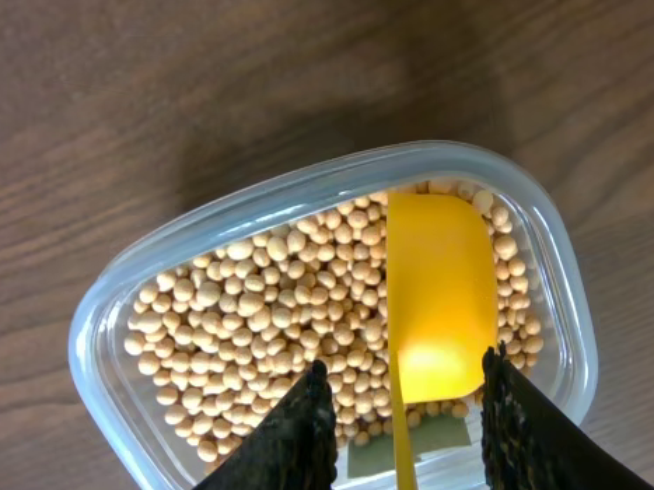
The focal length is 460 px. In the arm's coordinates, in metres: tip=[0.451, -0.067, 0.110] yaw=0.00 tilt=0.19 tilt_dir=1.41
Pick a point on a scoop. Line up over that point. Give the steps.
Scoop: pixel (432, 241)
Going straight down, the gripper lands at: (389, 295)
Offset right in the picture ≈ 0.012 m
Offset up in the picture ≈ 0.025 m
Picture right, in the arm's axes = (cos(yaw), sin(yaw)) = (cos(0.00), sin(0.00)) = (1.000, 0.000)
Picture up, in the arm's axes = (-sin(yaw), cos(yaw)) = (0.000, 1.000)
Move = offset right · picture right + offset up · picture up = 0.012 · (1.000, 0.000) + 0.025 · (0.000, 1.000) = (0.012, 0.025) m
Goal = tip + move = (0.451, -0.067) + (0.012, 0.025) = (0.463, -0.042) m
Distance to move = √(0.012² + 0.025²) = 0.028 m
Lined up before moving (within 0.02 m)? 0.028 ≥ 0.02, so no
